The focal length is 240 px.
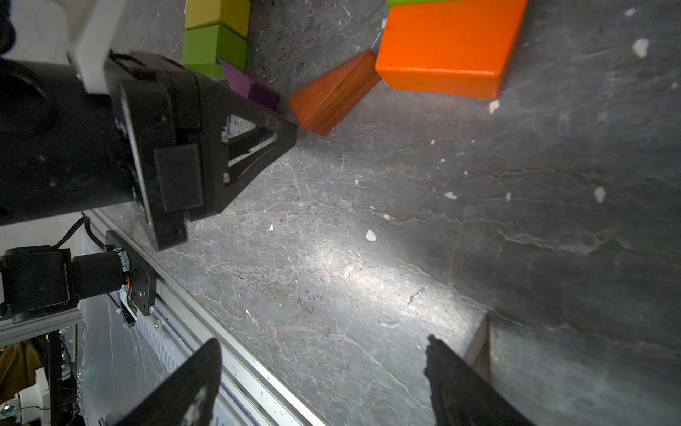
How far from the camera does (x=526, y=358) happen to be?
12.4 cm

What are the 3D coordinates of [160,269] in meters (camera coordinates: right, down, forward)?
(-0.253, 0.079, 0.360)

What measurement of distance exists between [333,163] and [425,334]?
0.413ft

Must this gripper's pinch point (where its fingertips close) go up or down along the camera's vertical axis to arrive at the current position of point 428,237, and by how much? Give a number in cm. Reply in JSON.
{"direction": "up", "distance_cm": 3.7}

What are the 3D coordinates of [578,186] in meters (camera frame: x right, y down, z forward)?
(0.116, -0.012, 0.110)

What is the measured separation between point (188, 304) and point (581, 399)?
369 millimetres

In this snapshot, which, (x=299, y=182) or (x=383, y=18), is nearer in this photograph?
(x=383, y=18)

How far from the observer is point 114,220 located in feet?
1.522

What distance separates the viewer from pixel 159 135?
87 millimetres

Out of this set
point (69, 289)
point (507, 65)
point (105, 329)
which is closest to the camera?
point (507, 65)

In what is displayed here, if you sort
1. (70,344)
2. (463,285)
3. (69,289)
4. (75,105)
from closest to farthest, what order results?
1. (75,105)
2. (463,285)
3. (69,289)
4. (70,344)

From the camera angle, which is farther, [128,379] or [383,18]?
[128,379]

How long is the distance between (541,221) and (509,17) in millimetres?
87

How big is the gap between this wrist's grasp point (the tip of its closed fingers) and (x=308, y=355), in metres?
0.128

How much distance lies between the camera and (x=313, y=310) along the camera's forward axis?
7.90 inches

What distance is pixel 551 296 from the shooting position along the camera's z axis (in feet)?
0.385

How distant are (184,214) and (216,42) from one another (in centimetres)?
16.9

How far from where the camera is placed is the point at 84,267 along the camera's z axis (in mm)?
357

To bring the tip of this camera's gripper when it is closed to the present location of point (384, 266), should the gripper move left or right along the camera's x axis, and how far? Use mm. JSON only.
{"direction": "right", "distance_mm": 38}

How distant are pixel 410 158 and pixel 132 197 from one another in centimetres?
15.2

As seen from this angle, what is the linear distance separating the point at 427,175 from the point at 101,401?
87.2 centimetres

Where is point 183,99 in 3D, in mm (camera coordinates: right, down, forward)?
(-60, -44, 98)

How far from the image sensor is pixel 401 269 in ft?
0.517

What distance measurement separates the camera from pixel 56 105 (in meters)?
0.088

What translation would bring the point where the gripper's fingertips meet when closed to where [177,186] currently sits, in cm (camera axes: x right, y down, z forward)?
(-6.2, -6.1, 0.3)

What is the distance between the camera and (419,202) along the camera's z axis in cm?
14.9

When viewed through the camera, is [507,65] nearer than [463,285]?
Yes
